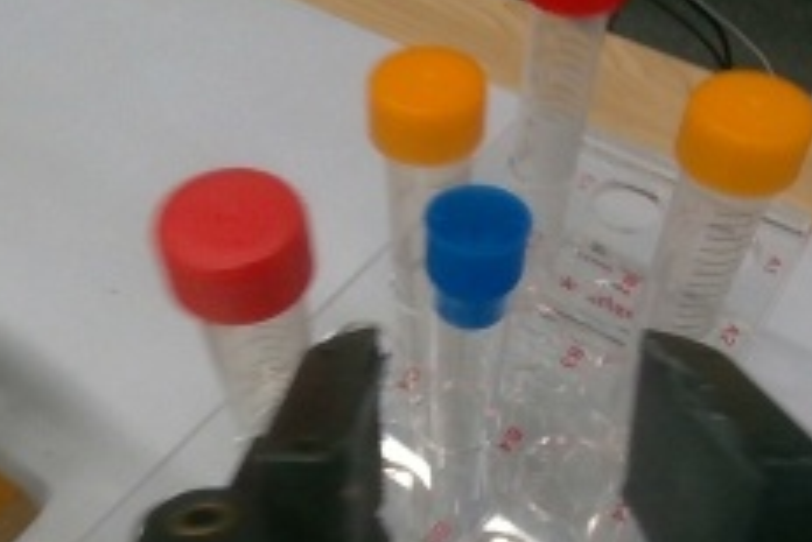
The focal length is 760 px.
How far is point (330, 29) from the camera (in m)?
0.359
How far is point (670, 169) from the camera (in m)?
0.193
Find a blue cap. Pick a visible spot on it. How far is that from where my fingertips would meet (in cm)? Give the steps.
Where the fingertips would meet: at (492, 410), depth ≈ 11.2 cm
Blue cap: at (477, 222), depth ≈ 11.3 cm
Ahead = object depth − fingertip depth = 11.3 − 11.2 = 0.1 cm
Right of the fingertips ≈ -0.2 cm
Down from the fingertips ≈ -2.8 cm
Total distance = √(ahead² + right² + down²) = √(0.1² + (-0.2)² + (-2.8)²) = 2.8 cm
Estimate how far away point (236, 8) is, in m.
0.372
